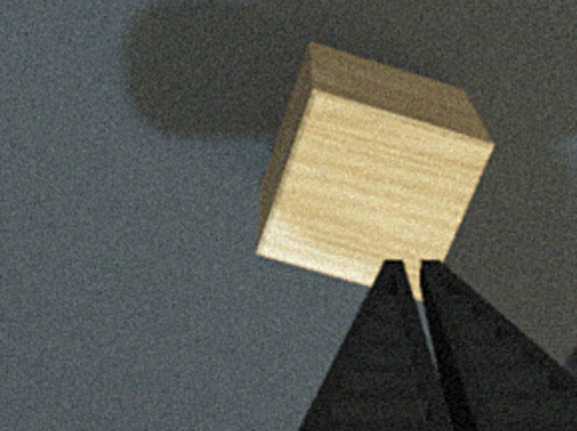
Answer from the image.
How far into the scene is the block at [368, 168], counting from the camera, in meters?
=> 0.219 m
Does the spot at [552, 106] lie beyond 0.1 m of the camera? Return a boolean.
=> true
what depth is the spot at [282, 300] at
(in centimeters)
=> 28.5 cm
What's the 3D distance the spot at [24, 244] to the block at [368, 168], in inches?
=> 4.5 in
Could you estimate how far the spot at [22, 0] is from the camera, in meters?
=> 0.246 m
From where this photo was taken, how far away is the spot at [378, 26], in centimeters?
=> 24.9 cm
